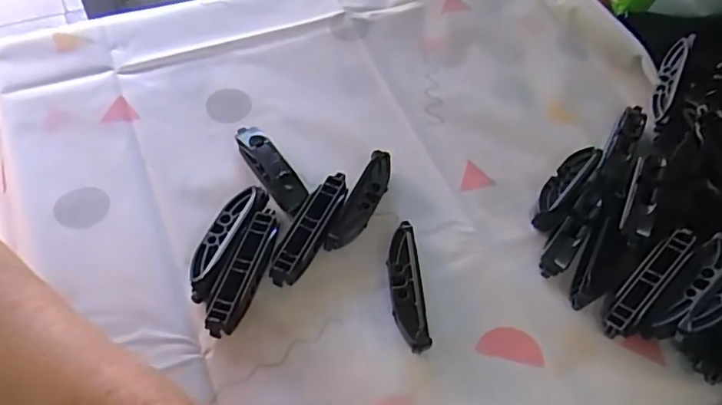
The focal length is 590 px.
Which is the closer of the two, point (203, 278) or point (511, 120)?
point (203, 278)

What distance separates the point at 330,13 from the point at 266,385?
0.297 metres

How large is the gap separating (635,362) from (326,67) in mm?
291

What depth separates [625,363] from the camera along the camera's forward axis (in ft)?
1.128

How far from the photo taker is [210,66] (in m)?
0.440

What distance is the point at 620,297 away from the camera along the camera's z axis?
1.154ft

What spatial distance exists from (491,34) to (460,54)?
0.036m

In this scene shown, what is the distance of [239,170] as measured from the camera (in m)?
0.392

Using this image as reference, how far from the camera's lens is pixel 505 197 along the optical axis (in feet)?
1.316

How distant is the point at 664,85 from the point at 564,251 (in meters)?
0.173

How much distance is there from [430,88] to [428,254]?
14.0 cm

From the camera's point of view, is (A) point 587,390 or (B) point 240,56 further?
(B) point 240,56

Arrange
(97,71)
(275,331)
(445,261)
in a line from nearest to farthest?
(275,331) → (445,261) → (97,71)

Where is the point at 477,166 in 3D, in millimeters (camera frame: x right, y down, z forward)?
(82, -26, 414)

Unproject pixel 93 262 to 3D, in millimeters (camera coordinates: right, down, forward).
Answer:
(-157, 35, 344)

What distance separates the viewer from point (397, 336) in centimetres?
34.2

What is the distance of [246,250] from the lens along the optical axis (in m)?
0.343

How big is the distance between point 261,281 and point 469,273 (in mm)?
129

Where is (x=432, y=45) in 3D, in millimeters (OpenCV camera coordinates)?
(57, -126, 470)

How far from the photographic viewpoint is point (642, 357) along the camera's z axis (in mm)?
346

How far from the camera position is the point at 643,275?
1.150 feet

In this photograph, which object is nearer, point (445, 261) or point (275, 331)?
point (275, 331)

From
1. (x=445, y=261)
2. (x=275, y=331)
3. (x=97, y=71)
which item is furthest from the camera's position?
(x=97, y=71)
